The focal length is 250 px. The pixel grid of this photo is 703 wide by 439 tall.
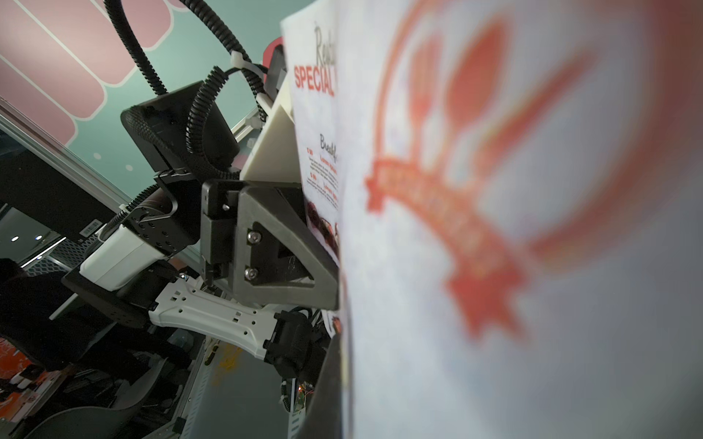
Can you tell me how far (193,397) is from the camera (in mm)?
729

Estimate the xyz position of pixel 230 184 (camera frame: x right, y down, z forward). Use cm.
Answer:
(-7.2, -1.7, 15.2)

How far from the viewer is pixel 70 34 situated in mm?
443

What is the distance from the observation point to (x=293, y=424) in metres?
0.47

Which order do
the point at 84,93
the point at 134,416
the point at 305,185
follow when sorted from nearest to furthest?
the point at 305,185
the point at 84,93
the point at 134,416

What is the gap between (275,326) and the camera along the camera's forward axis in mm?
453

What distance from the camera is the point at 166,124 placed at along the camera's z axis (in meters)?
0.17

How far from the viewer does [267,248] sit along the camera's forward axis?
15.3 cm

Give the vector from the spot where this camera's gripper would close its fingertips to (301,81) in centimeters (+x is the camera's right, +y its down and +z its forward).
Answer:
(-1.9, -10.1, 0.4)

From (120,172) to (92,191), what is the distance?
0.207 ft

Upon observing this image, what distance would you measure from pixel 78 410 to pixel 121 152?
2.801ft

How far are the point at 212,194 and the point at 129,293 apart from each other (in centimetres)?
34.9

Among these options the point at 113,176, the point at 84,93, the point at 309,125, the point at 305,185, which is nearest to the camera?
the point at 309,125

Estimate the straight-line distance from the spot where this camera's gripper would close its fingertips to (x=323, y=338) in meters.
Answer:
0.47

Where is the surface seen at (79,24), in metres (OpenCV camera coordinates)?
(-0.478, -0.317, 0.439)

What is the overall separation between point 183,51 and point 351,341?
0.62 m

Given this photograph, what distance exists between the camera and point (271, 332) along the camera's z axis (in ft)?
1.46

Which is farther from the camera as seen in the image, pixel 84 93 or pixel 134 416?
pixel 134 416

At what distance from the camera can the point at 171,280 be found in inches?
17.02

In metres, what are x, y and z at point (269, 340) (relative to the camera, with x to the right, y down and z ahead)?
(-0.135, 0.208, 0.435)

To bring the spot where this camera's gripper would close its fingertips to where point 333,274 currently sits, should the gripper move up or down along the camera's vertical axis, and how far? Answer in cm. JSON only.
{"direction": "up", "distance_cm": 2.3}

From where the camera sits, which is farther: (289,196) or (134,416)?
(134,416)

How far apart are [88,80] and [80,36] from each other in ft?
0.23

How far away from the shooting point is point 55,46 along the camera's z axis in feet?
1.47

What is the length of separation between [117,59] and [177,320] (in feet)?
1.56

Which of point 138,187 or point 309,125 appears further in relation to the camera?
point 138,187
